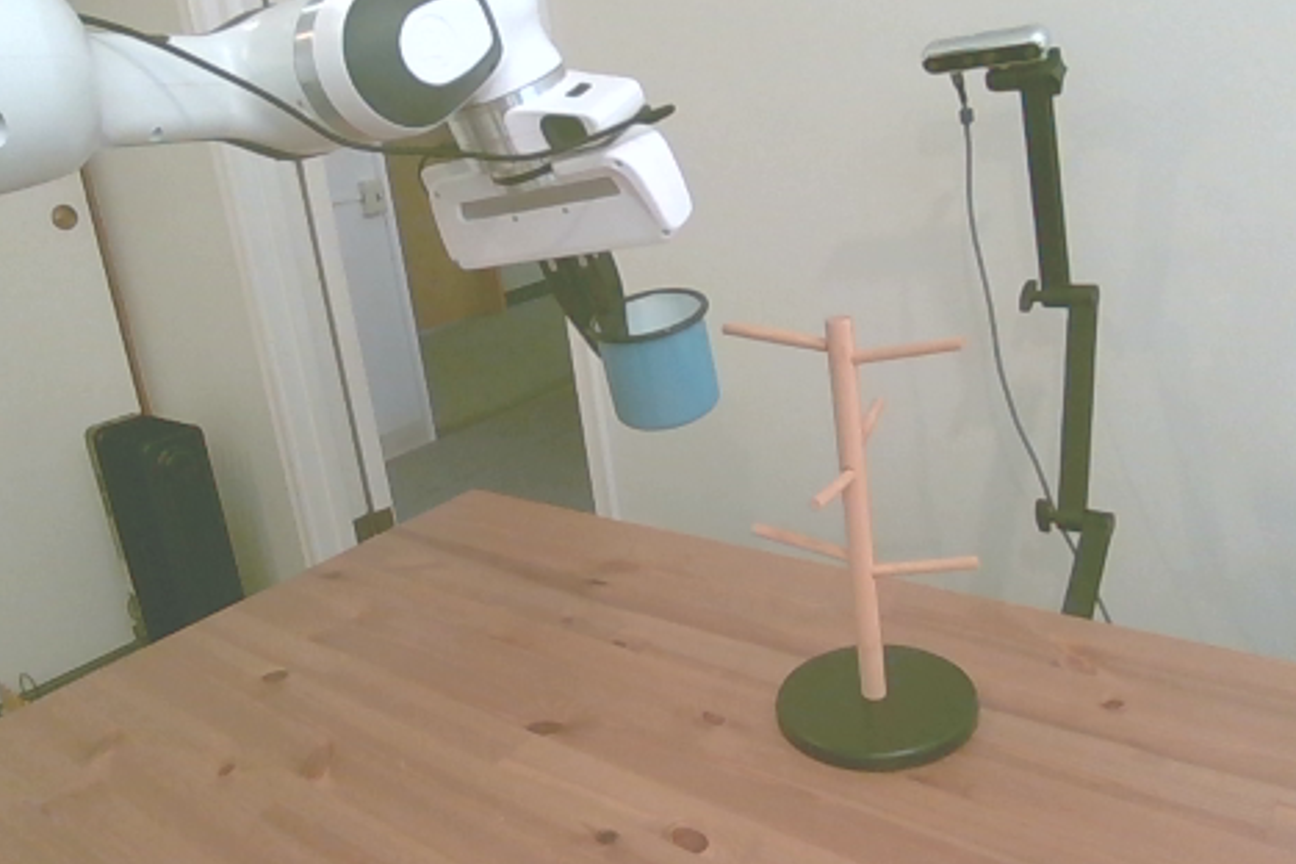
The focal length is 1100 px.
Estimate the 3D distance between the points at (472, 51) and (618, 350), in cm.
25.7
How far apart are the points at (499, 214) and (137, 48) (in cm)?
25.6
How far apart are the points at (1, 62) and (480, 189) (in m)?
0.36
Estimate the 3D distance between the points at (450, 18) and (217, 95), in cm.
15.3
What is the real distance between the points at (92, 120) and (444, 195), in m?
0.31
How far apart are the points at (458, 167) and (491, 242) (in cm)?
5.8
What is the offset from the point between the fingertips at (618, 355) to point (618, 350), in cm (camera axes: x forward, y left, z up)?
-1.6, 0.0, 0.4
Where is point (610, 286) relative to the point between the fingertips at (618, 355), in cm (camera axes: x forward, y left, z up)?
-3.6, 0.5, 5.0
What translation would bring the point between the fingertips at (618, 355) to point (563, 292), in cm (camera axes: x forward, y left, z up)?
-2.7, 4.0, 4.6
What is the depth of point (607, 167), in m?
0.71
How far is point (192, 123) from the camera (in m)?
0.65
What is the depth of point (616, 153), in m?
0.70
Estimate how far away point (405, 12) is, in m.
0.61
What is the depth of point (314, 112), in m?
0.65
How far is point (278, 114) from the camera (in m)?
0.67
